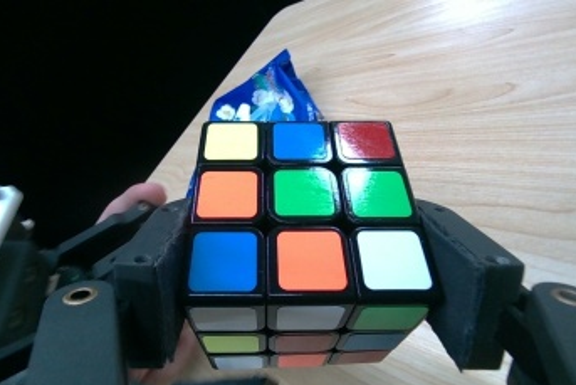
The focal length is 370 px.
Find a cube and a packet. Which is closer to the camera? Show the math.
Cube: pixel (304, 244), depth ≈ 8.5 cm
Packet: pixel (267, 96), depth ≈ 37.8 cm
Depths: 8.5 < 37.8
Answer: cube
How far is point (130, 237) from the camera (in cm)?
19.5
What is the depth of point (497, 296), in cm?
6.8
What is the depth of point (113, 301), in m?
0.065
